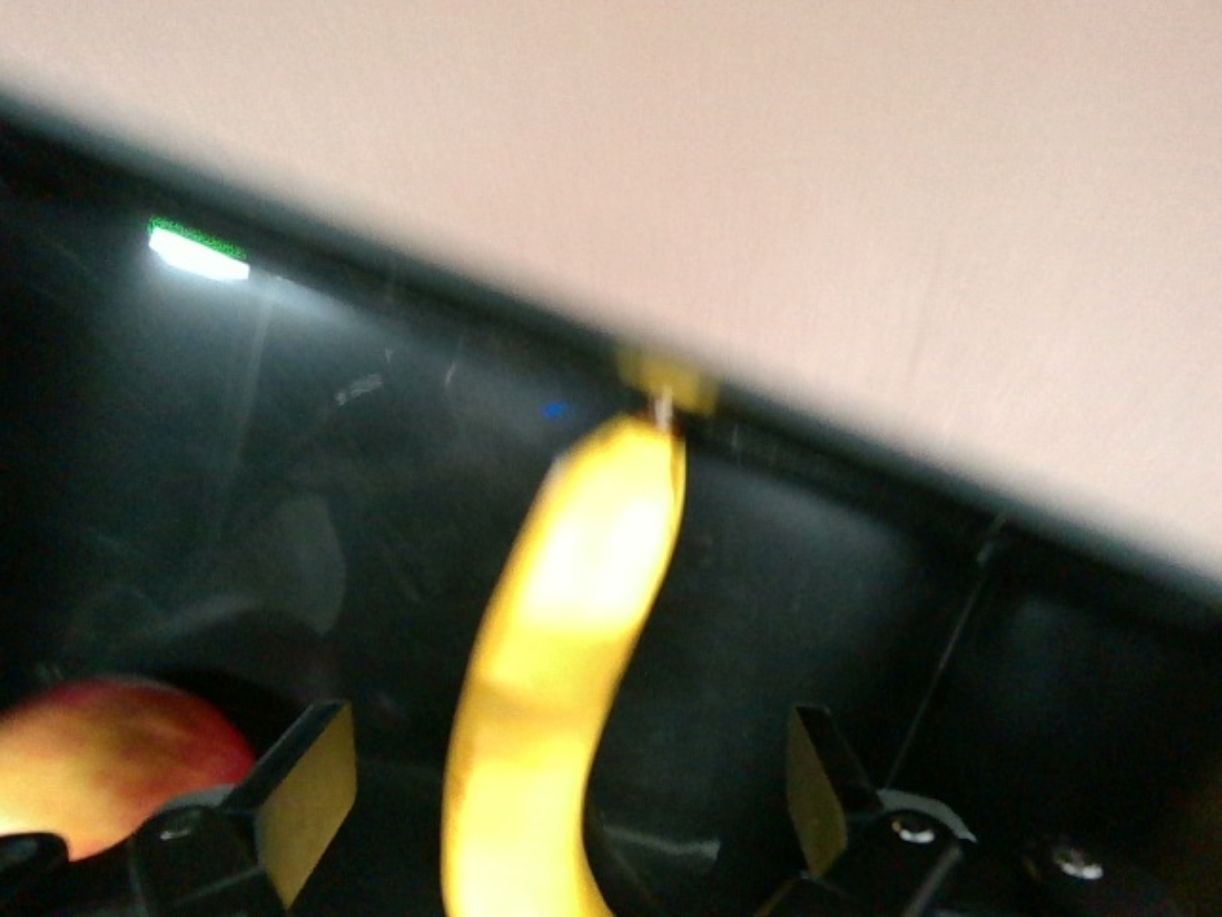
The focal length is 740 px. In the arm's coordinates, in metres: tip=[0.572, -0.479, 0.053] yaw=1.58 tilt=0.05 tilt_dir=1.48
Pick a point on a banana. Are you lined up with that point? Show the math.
Banana: pixel (564, 650)
Where the gripper would land: (571, 710)
Error right in the picture ≈ -0.002 m
Error up in the picture ≈ 0.016 m
Picture right, in the arm's axes = (cos(yaw), sin(yaw)) = (cos(1.58), sin(1.58)) = (-0.009, 1.000)
Picture up, in the arm's axes = (-sin(yaw), cos(yaw)) = (-1.000, -0.009)
Move = error right × picture right + error up × picture up = -0.002 × (-0.009, 1.000) + 0.016 × (-1.000, -0.009) = (-0.016, -0.002) m
Target = tip + move = (0.572, -0.479) + (-0.016, -0.002) = (0.556, -0.481) m
Distance to move = √((-0.016)² + (-0.002)²) = 0.016 m
Lined up (within 0.02 m)? 0.016 < 0.02, so yes
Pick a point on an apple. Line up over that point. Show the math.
Apple: pixel (104, 755)
Where the gripper would land: (571, 710)
Error right in the picture ≈ -0.106 m
Error up in the picture ≈ -0.001 m
Picture right, in the arm's axes = (cos(yaw), sin(yaw)) = (cos(1.58), sin(1.58)) = (-0.009, 1.000)
Picture up, in the arm's axes = (-sin(yaw), cos(yaw)) = (-1.000, -0.009)
Move = error right × picture right + error up × picture up = -0.106 × (-0.009, 1.000) + (-0.001) × (-1.000, -0.009) = (0.002, -0.106) m
Target = tip + move = (0.572, -0.479) + (0.002, -0.106) = (0.574, -0.585) m
Distance to move = √(0.002² + (-0.106)²) = 0.106 m
Lined up before moving (within 0.02 m)? 0.106 ≥ 0.02, so no
